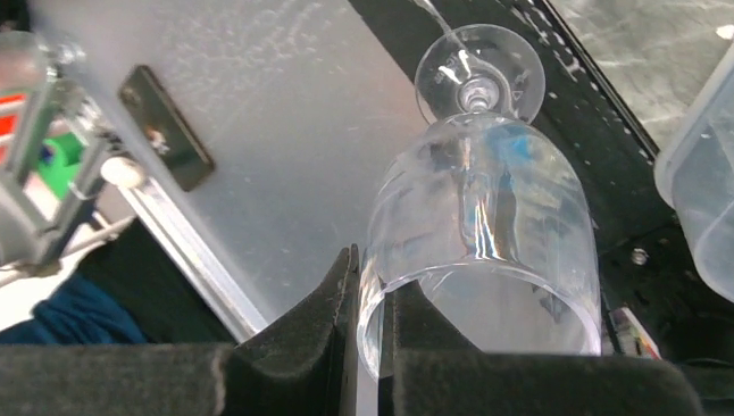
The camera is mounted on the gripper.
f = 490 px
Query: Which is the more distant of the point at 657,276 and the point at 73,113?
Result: The point at 73,113
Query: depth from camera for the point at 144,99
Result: Approximately 59.5 centimeters
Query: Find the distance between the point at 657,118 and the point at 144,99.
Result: Approximately 54.0 centimeters
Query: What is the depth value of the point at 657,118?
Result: Approximately 33.4 centimeters
